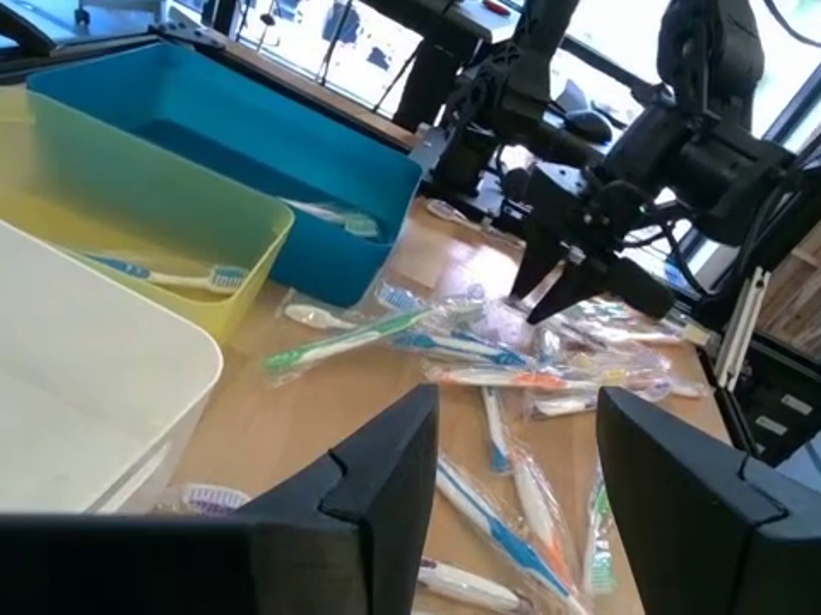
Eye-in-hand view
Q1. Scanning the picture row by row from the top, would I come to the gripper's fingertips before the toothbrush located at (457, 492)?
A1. Yes.

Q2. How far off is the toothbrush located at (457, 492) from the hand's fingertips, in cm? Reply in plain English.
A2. The gap from the gripper tips to the toothbrush located at (457, 492) is around 23.6 cm.

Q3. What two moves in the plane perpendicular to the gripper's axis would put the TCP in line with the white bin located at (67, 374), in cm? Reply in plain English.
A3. The sideways and vertical offset from the gripper's axis to the white bin located at (67, 374) is 19.9 cm left and 6.1 cm down.

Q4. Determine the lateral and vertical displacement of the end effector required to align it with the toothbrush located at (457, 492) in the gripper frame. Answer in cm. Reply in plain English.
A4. The alignment correction needed for the toothbrush located at (457, 492) in the gripper's own frame is 1.5 cm left and 15.7 cm down.

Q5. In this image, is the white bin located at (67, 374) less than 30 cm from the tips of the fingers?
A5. yes

